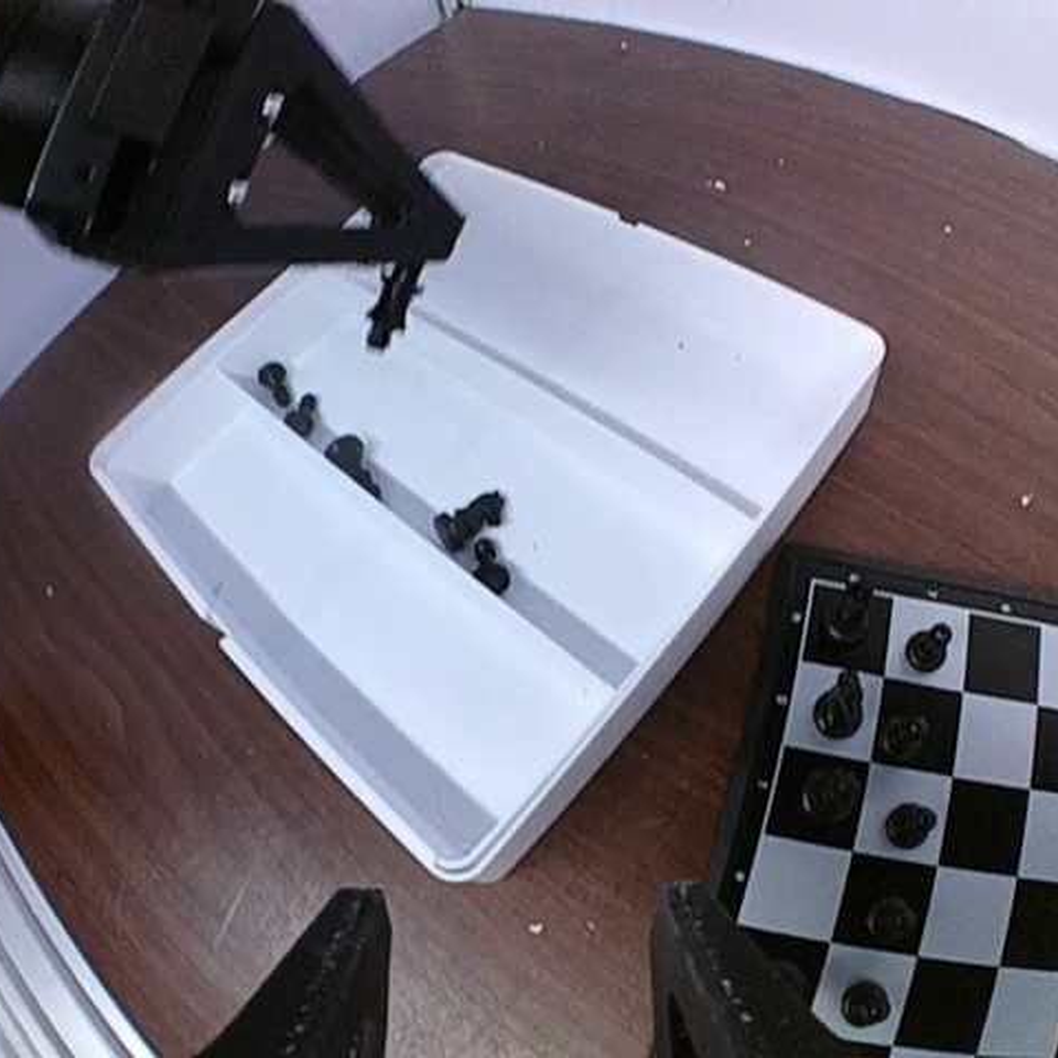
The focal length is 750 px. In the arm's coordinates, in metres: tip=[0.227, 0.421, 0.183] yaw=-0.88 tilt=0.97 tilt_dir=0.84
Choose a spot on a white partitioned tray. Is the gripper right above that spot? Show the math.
White partitioned tray: pixel (653, 397)
Where the gripper would land: (623, 923)
Gap right in the picture ≈ 0.030 m
Gap up in the picture ≈ 0.220 m
Picture right, in the arm's axes = (cos(yaw), sin(yaw)) = (cos(-0.88), sin(-0.88)) = (0.637, -0.771)
Picture up, in the arm's axes = (-sin(yaw), cos(yaw)) = (0.771, 0.637)
Move = gap right * picture right + gap up * picture up = 0.030 * (0.637, -0.771) + 0.220 * (0.771, 0.637) = (0.189, 0.117) m
New position = tip + move = (0.227, 0.421) + (0.189, 0.117) = (0.416, 0.538) m
Length of the move = sqrt(0.189^2 + 0.117^2) = 0.222 m
Lined up (within 0.02 m)? 0.222 >= 0.02, so no
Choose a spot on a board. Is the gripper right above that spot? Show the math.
Board: pixel (1054, 882)
Where the gripper would land: (623, 923)
Gap right in the picture ≈ 0.154 m
Gap up in the picture ≈ -0.011 m (measured parallel to the ground, though from here the point appears above the landing spot)
Picture right, in the arm's axes = (cos(yaw), sin(yaw)) = (cos(-0.88), sin(-0.88)) = (0.637, -0.771)
Picture up, in the arm's axes = (-sin(yaw), cos(yaw)) = (0.771, 0.637)
Move = gap right * picture right + gap up * picture up = 0.154 * (0.637, -0.771) + (-0.011) * (0.771, 0.637) = (0.090, -0.126) m
New position = tip + move = (0.227, 0.421) + (0.090, -0.126) = (0.317, 0.295) m
Length of the move = sqrt(0.090^2 + (-0.126)^2) = 0.155 m
Lined up (within 0.02 m)? 0.155 >= 0.02, so no
